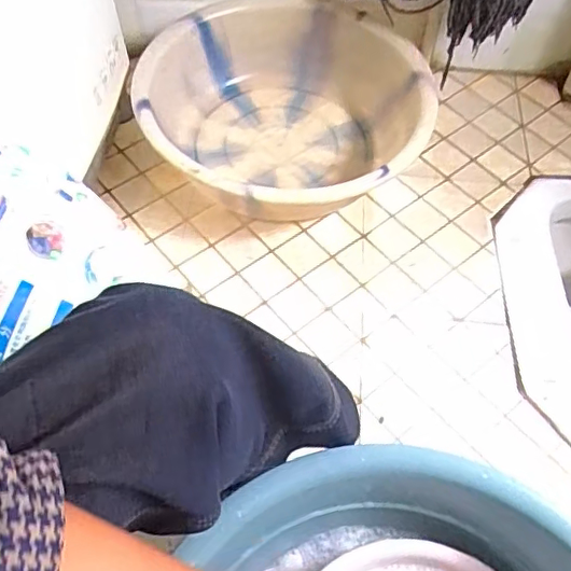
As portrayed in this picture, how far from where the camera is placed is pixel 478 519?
0.63 m

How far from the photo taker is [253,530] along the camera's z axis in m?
0.60

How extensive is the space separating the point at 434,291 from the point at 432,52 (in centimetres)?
61.1

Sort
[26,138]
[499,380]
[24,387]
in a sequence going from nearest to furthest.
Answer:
[24,387], [26,138], [499,380]

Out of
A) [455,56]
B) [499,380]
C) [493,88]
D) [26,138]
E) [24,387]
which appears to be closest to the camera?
[24,387]

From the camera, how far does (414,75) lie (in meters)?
1.09

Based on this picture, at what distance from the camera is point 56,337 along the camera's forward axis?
1.206ft

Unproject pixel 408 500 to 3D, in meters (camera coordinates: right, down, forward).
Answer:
(0.131, 0.229, 0.647)

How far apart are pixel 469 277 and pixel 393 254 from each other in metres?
0.13

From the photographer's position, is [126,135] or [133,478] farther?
[126,135]

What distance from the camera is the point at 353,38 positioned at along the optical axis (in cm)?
119.9

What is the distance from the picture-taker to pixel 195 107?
124.0 cm

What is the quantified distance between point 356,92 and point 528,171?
0.39 meters

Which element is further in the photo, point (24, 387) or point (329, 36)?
point (329, 36)

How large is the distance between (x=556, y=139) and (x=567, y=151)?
0.110 feet

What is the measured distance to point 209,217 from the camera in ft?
3.48

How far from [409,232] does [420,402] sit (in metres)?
0.32

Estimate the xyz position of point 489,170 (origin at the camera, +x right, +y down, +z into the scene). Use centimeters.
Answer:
(37.9, -21.3, 114.6)

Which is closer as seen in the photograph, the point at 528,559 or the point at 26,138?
the point at 528,559

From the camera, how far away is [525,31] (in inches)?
48.54

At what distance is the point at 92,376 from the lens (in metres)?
0.34

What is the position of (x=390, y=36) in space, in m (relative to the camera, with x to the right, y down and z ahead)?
(0.201, -0.480, 1.180)

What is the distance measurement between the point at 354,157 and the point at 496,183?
0.861ft
